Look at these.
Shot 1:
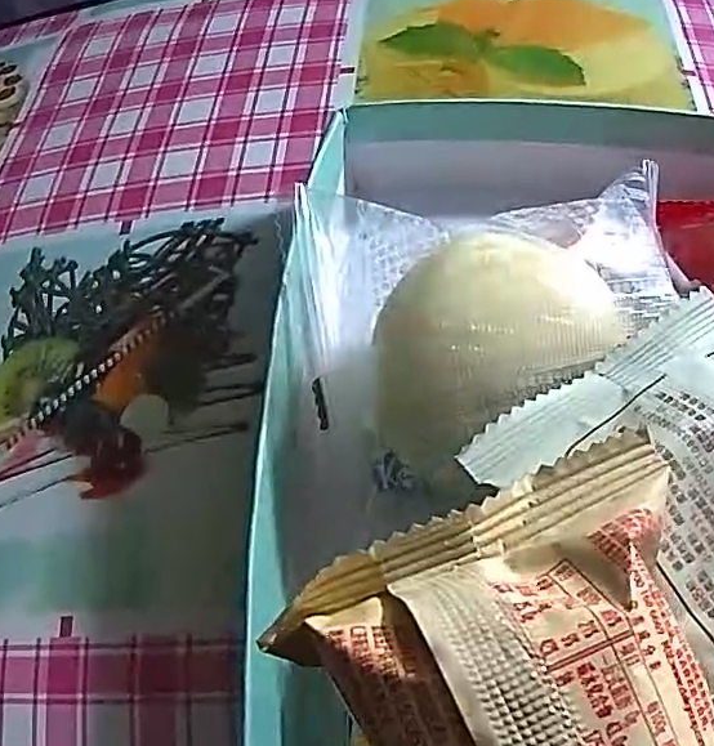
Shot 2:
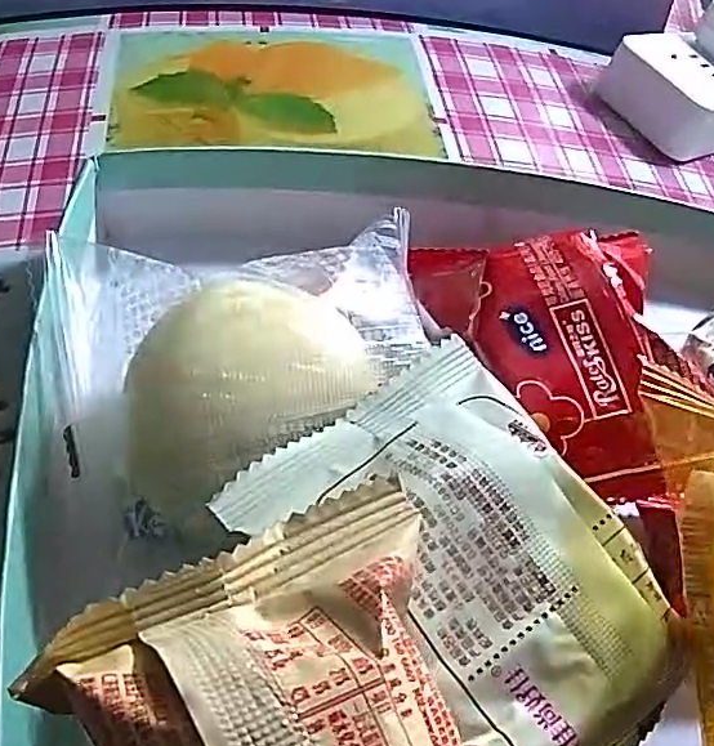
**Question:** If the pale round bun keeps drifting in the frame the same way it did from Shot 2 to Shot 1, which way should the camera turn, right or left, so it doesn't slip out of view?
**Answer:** right

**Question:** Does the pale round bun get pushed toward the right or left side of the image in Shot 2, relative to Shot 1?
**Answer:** left

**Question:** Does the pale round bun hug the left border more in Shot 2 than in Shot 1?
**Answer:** yes

